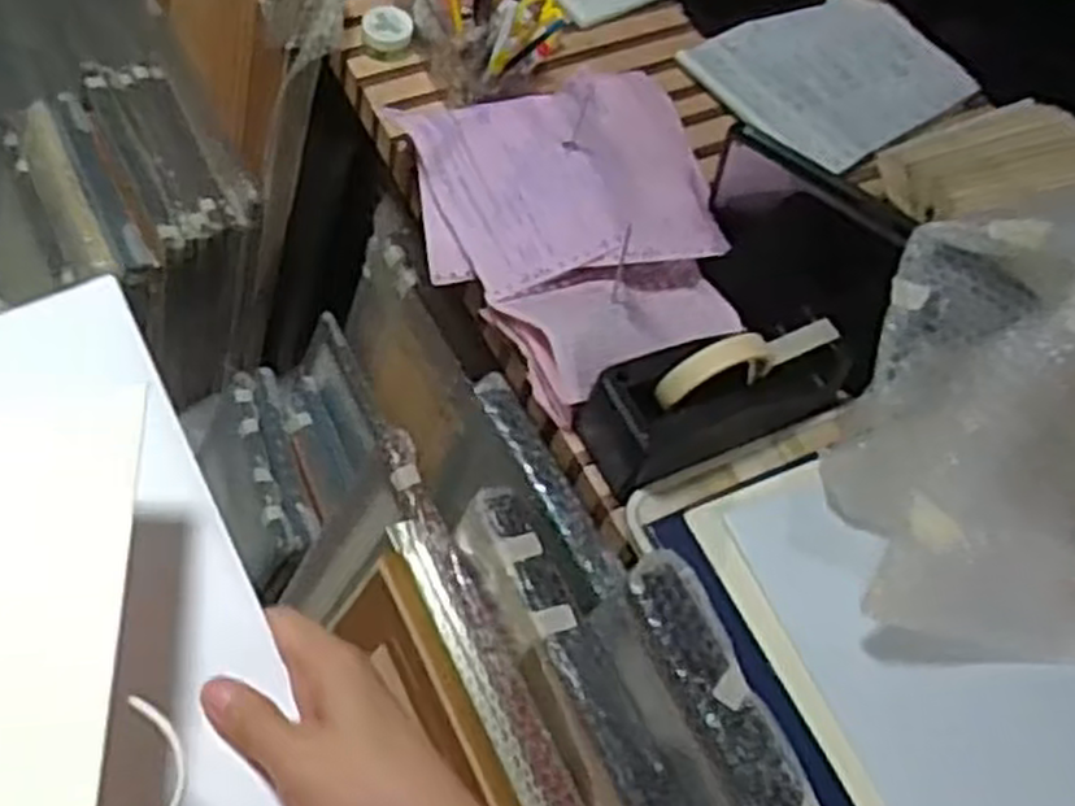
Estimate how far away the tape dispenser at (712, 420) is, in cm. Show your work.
Endpoints: (585, 449), (840, 336)
Physical size ≈ 21.5 cm
Size in the image = √((840 - 585)² + (449 - 336)²) = 279 px
Focal length ≈ 1040 px
Depth = focal length · physical size / size in the image = 1040 · 21.5 / 279 = 80.1 cm
